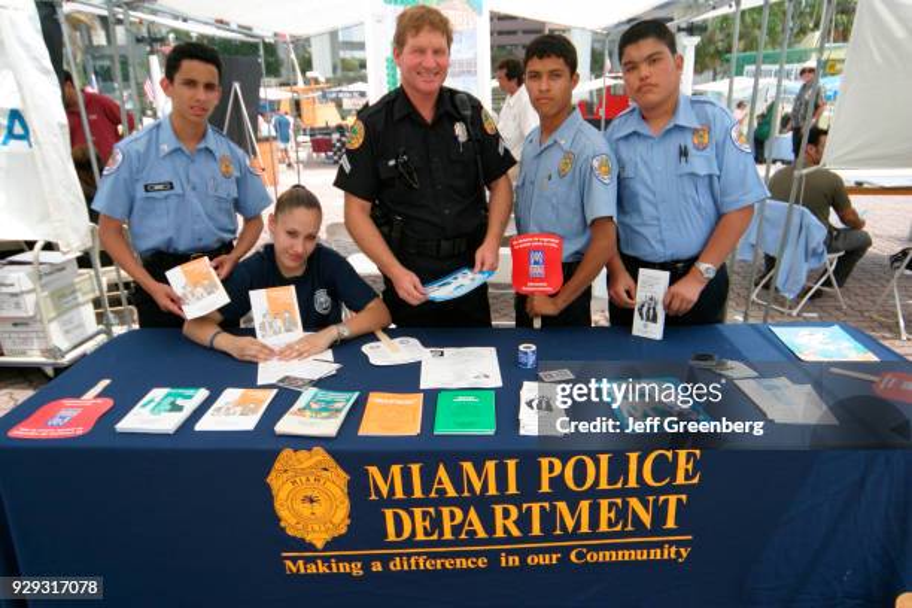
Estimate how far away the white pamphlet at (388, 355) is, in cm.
194.2
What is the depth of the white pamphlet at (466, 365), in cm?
180.7
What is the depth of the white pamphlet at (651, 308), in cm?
195.3
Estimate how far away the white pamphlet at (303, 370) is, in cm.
183.3
